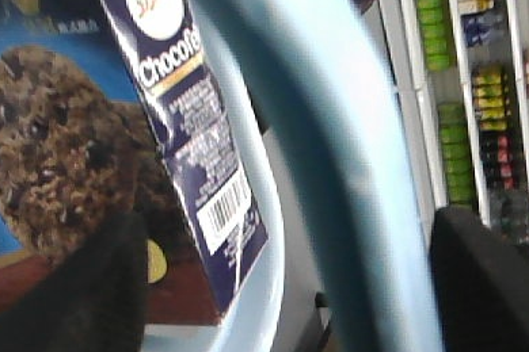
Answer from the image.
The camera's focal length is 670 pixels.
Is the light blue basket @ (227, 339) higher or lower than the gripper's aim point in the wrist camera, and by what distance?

10.0cm down

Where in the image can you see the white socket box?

I'd need a view that shows the white socket box, and this one doesn't.

